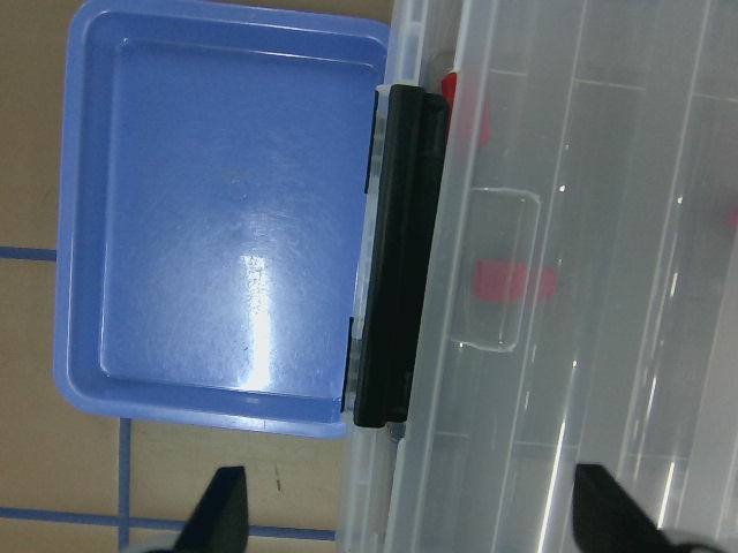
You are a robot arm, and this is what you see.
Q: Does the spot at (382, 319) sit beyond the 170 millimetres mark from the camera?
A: yes
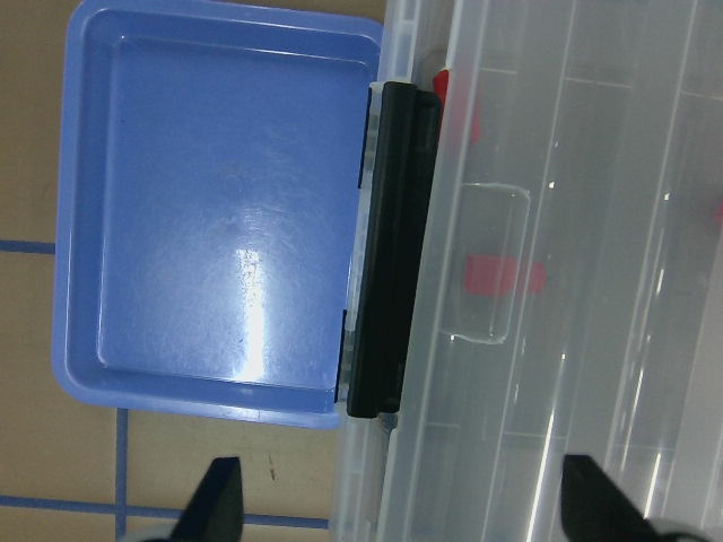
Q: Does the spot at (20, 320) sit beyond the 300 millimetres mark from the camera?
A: yes
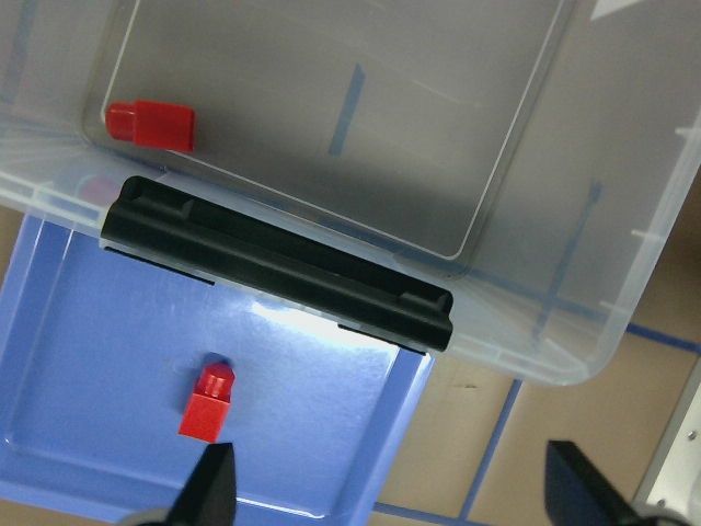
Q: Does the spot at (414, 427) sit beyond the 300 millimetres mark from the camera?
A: yes
